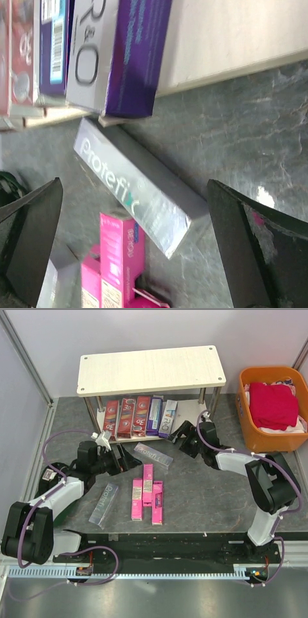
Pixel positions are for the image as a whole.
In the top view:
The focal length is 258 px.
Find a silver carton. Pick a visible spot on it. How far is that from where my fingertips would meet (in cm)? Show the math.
Where the fingertips would meet: at (134, 186), depth ≈ 14.9 cm
Silver carton: at (133, 183), depth ≈ 23.3 cm
Ahead = object depth − fingertip depth = 23.3 − 14.9 = 8.4 cm
Right of the fingertips ≈ -0.2 cm
Down from the fingertips ≈ 0.9 cm
Straight-line distance = √(ahead² + right² + down²) = √(8.4² + (-0.2)² + 0.9²) = 8.5 cm
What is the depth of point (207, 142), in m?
0.220
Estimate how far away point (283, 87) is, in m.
0.176
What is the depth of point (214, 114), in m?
0.214
